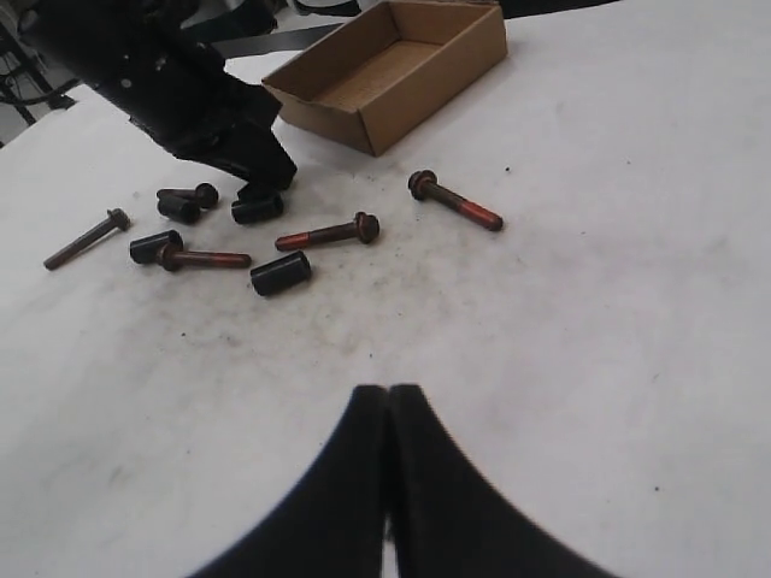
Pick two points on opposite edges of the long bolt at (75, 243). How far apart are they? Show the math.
Physical span ≈ 7.0 cm
Edge pixels: (45, 260), (126, 215)
Span in the image = √((126 − 45)² + (260 − 215)²) = 93 px
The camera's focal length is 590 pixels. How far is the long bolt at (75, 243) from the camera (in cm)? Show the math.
Depth = focal length × physical span / span in the image = 590 × 7.0 / 93 = 44.4 cm
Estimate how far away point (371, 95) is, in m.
0.51
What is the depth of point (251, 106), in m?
0.39
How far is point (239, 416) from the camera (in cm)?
30.2
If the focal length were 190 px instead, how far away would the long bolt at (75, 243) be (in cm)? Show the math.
Depth = focal length × physical span / span in the image = 190 × 7.0 / 93 = 14.3 cm
